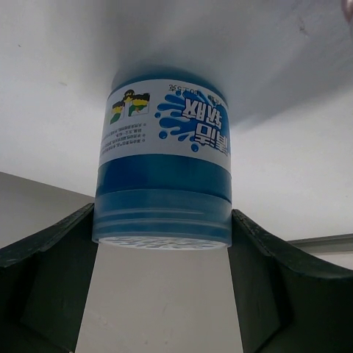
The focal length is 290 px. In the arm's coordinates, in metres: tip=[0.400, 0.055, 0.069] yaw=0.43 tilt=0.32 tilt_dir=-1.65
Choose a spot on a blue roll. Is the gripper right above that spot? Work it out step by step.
Blue roll: pixel (164, 162)
Going straight down, the gripper lands at: (181, 118)
Offset right in the picture ≈ 0.001 m
Offset up in the picture ≈ 0.043 m (measured in the arm's xy plane; from this camera angle, the point appears below the landing spot)
Picture right, in the arm's axes = (cos(yaw), sin(yaw)) = (cos(0.43), sin(0.43)) = (0.909, 0.417)
Picture up, in the arm's axes = (-sin(yaw), cos(yaw)) = (-0.417, 0.909)
Move = offset right × picture right + offset up × picture up = 0.001 × (0.909, 0.417) + 0.043 × (-0.417, 0.909) = (-0.017, 0.040) m
New position = tip + move = (0.400, 0.055) + (-0.017, 0.040) = (0.383, 0.095) m
Distance to move = √((-0.017)² + 0.040²) = 0.043 m
Lined up (within 0.02 m)? 0.043 ≥ 0.02, so no
